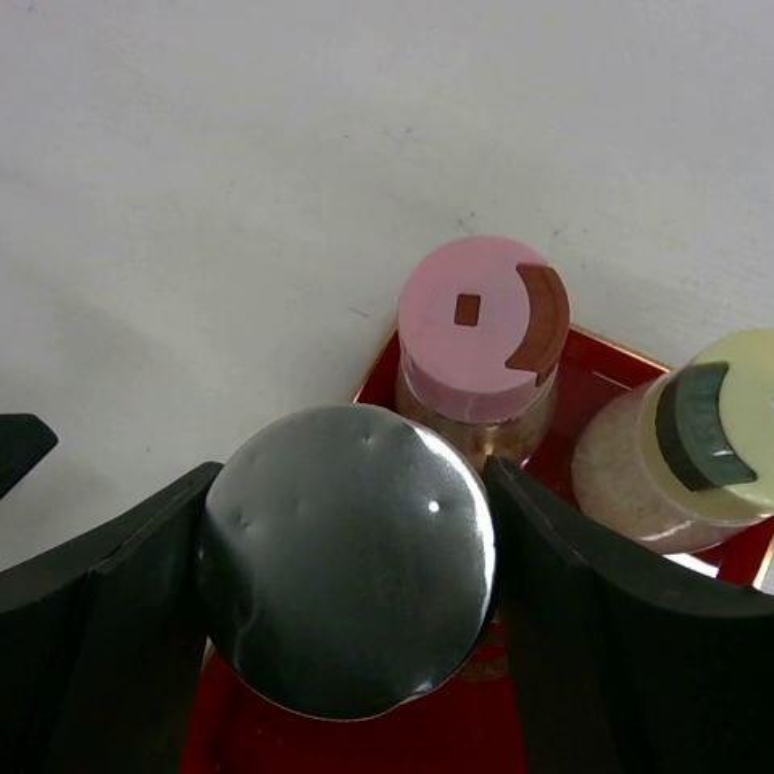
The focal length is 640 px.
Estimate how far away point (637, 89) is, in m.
0.312
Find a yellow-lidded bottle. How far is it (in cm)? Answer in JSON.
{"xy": [758, 431], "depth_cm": 15.4}
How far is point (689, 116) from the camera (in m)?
0.304
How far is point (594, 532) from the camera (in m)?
0.097
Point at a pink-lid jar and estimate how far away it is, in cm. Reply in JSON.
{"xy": [482, 305], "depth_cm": 17.1}
